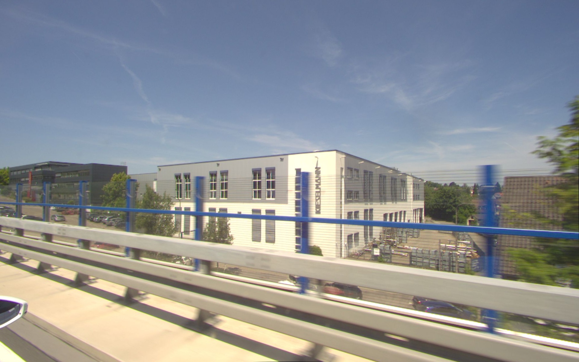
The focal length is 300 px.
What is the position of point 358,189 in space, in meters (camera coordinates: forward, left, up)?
(52.15, -12.00, -0.46)

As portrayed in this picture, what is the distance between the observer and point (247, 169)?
5392 cm

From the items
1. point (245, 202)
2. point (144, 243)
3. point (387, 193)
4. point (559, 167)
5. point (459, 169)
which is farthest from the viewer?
point (387, 193)

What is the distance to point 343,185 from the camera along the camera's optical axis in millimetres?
46832

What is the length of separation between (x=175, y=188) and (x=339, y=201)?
38.4 m

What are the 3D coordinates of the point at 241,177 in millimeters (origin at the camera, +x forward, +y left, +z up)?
(54604, 8864, 1566)

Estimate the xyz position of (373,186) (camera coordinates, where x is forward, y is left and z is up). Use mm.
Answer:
(59537, -16814, 9)

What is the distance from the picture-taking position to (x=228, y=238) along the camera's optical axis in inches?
1381

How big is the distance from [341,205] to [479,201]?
43553mm

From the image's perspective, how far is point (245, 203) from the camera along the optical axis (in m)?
53.9

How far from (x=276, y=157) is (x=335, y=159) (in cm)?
1081

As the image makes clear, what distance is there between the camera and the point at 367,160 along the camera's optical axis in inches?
2233

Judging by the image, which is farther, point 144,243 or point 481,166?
point 144,243

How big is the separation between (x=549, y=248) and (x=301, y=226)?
26.2 feet

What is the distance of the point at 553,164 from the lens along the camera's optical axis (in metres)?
6.59

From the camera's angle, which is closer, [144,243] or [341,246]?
[144,243]

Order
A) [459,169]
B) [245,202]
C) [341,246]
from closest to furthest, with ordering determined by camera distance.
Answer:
[459,169]
[341,246]
[245,202]

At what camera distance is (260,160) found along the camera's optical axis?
172 ft

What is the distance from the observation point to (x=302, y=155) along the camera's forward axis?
4763cm

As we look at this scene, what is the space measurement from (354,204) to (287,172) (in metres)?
12.6

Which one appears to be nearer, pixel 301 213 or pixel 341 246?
pixel 301 213

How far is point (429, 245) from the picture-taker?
62.6m

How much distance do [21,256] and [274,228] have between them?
4465 cm
